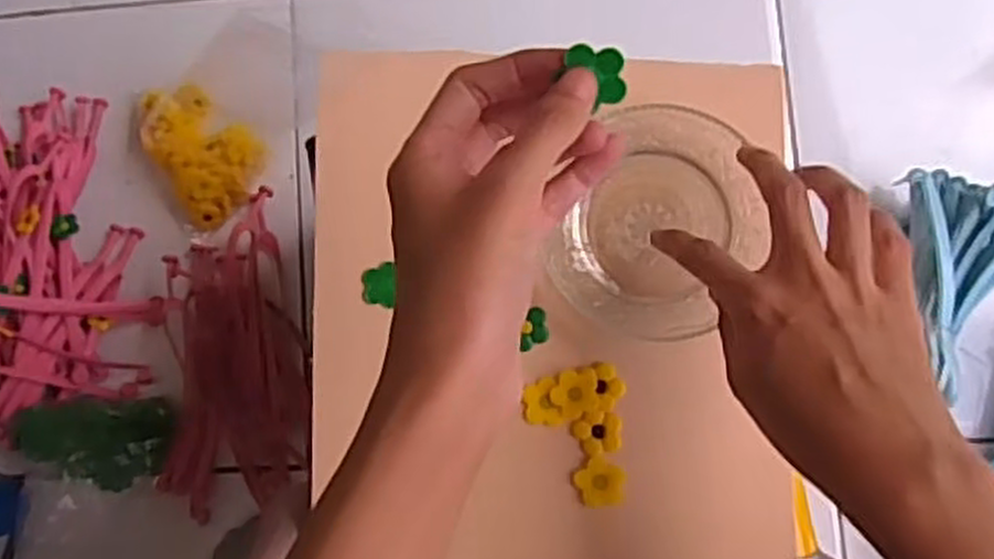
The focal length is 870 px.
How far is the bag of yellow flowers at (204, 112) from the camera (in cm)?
71.3
